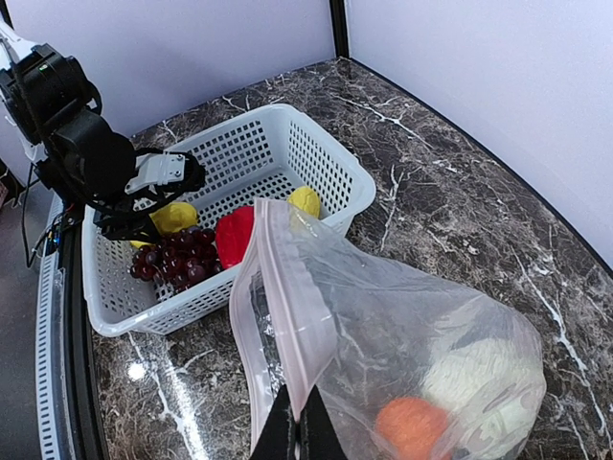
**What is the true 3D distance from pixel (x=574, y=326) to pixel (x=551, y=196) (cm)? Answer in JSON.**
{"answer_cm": 22.8}

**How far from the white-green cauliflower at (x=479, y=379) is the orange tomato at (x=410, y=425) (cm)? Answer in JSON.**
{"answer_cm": 7.6}

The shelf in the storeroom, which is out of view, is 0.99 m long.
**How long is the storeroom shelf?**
0.99 m

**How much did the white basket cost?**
The photo doesn't show what the basket cost, so I can't tell.

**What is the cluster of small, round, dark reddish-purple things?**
A bunch of grapes

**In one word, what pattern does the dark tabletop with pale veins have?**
Marbled

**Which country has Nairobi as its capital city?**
Nairobi is the capital city of Kenya.

